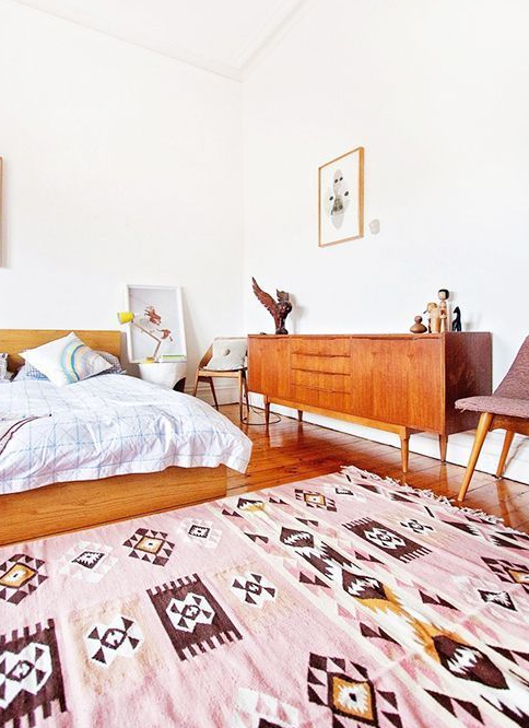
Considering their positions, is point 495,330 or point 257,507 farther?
point 495,330

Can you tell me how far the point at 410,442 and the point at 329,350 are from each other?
844mm

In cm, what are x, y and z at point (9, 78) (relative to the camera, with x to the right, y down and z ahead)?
(-217, -242, 358)

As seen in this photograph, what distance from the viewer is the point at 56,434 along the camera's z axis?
5.25 ft

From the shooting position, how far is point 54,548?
1.49m

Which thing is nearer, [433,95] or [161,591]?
[161,591]

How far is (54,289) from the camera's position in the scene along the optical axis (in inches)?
148

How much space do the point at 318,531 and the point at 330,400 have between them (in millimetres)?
1355

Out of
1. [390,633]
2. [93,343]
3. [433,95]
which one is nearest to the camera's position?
[390,633]

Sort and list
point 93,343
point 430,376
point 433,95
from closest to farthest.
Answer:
point 430,376 < point 433,95 < point 93,343

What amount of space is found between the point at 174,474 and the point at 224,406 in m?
2.74

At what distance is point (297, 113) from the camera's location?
3.91 metres

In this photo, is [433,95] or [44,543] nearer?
[44,543]

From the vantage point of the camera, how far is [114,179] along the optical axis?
405 centimetres

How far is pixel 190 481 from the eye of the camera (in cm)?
192

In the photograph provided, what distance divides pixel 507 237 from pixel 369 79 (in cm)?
171

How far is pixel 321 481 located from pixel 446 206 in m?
1.86

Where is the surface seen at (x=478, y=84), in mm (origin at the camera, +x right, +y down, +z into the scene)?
(1214, -1586, 2445)

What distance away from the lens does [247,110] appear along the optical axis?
4.67m

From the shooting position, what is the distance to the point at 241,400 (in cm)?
368

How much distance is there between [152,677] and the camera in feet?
3.03

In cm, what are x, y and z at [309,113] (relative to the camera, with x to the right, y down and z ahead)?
(40, -221, 377)

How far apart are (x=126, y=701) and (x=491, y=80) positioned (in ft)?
10.3
